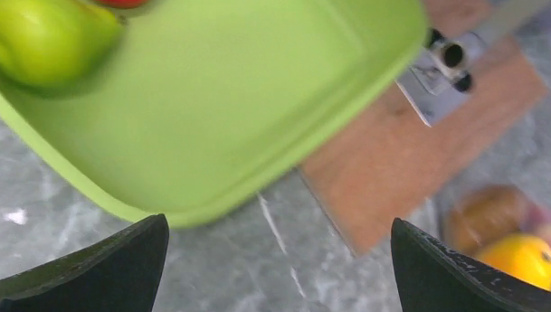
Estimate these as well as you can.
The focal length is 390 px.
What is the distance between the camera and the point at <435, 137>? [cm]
45 centimetres
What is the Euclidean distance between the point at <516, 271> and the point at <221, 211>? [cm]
25 centimetres
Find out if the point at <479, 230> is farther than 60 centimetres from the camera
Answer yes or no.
no
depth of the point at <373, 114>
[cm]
42 centimetres
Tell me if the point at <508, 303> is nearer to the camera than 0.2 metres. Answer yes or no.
yes
